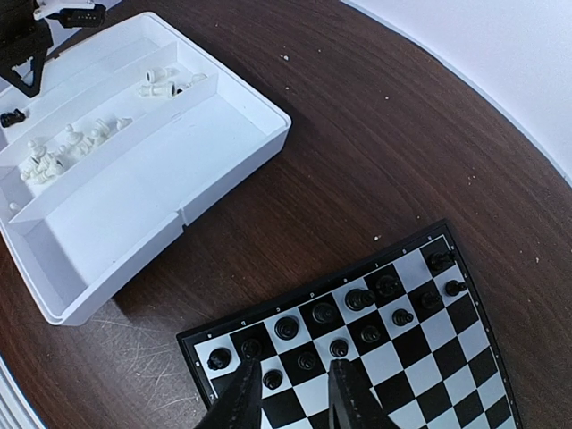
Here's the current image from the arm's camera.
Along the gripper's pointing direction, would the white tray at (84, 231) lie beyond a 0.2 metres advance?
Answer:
no
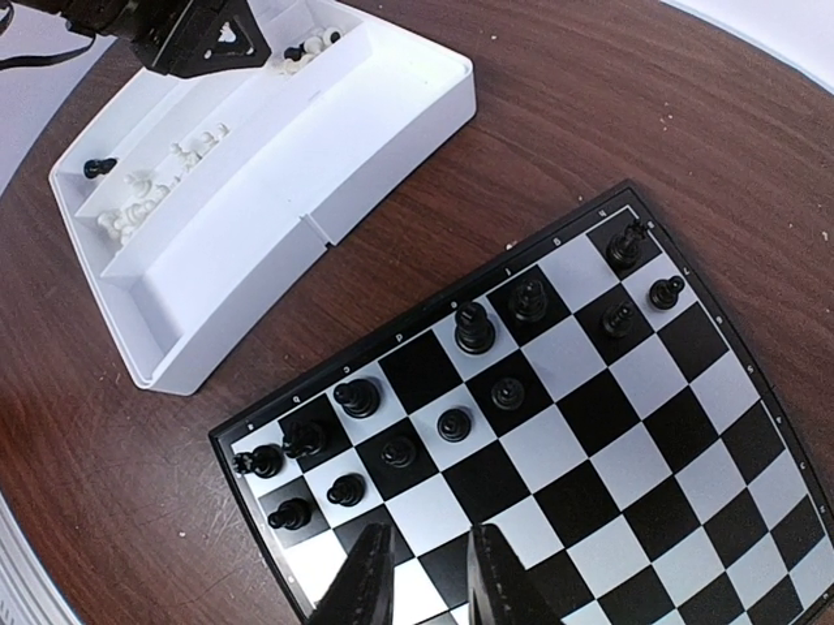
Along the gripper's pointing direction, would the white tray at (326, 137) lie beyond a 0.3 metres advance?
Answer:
no
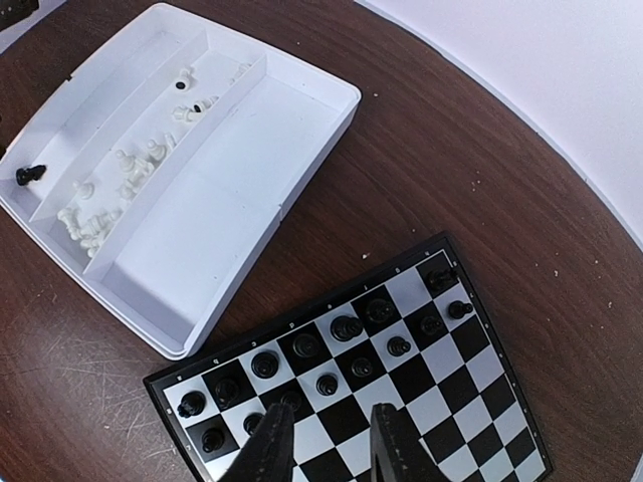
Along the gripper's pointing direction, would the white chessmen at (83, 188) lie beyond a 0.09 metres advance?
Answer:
yes
